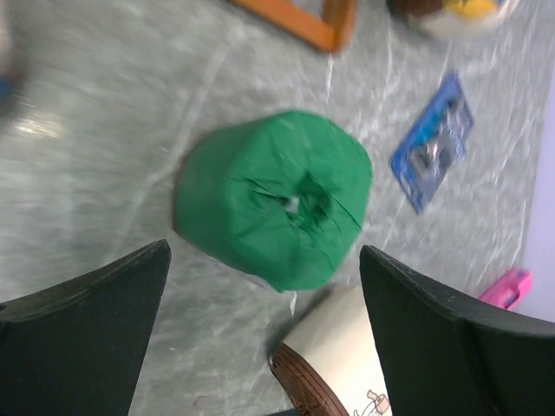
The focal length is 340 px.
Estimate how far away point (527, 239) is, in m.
0.701
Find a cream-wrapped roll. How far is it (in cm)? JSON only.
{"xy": [326, 367], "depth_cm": 27.9}
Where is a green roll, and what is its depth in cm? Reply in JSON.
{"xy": [272, 191], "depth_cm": 18.7}
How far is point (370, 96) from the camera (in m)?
0.393
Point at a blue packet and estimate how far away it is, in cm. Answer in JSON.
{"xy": [434, 143], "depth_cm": 44.8}
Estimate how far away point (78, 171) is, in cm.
23.4
